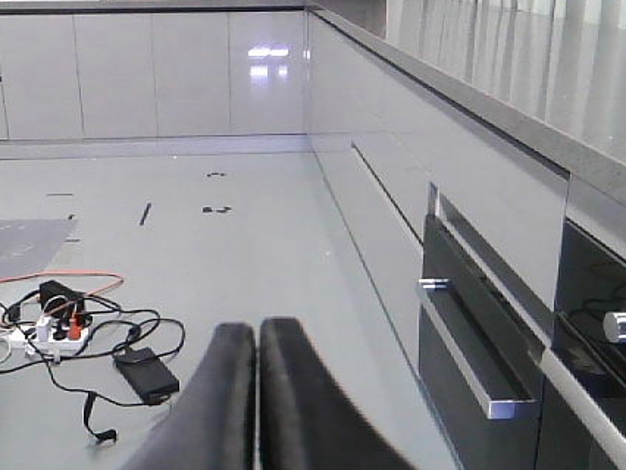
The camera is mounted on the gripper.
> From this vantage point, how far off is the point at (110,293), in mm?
2327
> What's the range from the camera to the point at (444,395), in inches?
60
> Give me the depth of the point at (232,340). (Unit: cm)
11
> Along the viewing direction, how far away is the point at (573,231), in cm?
87
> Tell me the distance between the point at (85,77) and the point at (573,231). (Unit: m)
3.27
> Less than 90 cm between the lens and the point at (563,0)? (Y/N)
N
